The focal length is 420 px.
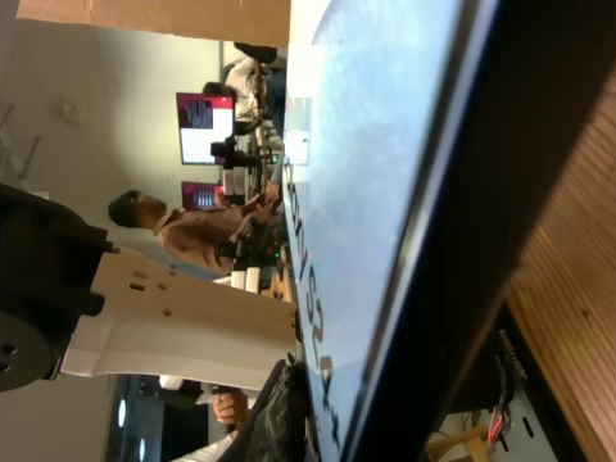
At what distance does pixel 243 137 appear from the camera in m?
2.71

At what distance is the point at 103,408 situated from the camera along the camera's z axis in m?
3.81

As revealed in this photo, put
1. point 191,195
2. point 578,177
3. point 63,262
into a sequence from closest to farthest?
1. point 63,262
2. point 578,177
3. point 191,195

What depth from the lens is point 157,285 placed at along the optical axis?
0.25 m

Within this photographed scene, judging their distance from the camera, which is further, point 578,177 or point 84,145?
point 84,145

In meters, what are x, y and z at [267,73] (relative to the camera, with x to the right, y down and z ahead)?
(-0.330, -1.301, 3.440)

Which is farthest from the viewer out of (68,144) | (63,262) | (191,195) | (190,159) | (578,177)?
(68,144)

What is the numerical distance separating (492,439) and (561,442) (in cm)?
6.0

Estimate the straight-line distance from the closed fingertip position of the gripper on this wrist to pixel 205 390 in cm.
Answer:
113.8

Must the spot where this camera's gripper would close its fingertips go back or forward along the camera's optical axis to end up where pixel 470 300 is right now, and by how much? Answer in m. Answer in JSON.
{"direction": "back", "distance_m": 0.050}

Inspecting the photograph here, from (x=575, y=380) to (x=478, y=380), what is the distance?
0.233 ft

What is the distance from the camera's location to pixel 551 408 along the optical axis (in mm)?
326

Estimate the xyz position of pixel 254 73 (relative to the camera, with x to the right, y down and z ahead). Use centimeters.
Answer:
(-44.4, -132.4, 350.5)

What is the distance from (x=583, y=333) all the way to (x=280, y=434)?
32.1 centimetres

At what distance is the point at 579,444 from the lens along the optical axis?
30.3cm

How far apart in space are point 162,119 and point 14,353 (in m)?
3.76

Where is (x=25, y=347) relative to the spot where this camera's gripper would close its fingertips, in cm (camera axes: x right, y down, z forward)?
(-13.3, 1.9, 10.0)

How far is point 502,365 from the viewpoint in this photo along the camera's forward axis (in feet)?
1.14

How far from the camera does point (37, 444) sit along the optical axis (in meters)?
3.44

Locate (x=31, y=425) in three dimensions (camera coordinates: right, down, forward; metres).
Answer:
(-2.268, 1.598, 3.474)

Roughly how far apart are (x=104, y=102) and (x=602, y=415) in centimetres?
403.0

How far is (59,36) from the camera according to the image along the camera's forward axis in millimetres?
3425

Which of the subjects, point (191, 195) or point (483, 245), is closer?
point (483, 245)

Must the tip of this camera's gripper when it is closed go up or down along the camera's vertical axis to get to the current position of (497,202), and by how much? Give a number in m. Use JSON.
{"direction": "up", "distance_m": 0.037}

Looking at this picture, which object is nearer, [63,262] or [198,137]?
[63,262]

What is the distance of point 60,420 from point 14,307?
4253 mm

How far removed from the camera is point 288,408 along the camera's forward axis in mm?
69
